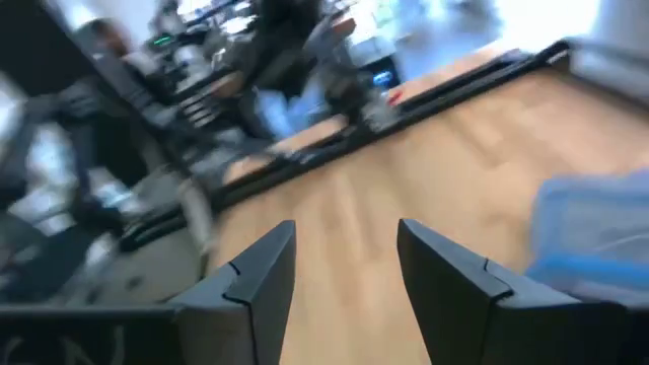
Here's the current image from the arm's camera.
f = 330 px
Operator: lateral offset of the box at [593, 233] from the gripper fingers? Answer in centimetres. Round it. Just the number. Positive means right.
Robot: 31
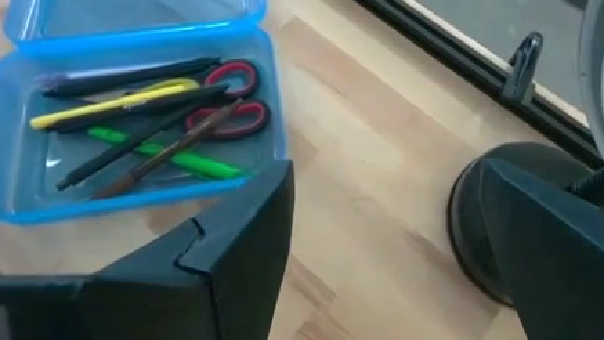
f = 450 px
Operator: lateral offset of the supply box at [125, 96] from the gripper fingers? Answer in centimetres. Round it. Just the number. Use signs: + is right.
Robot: -21
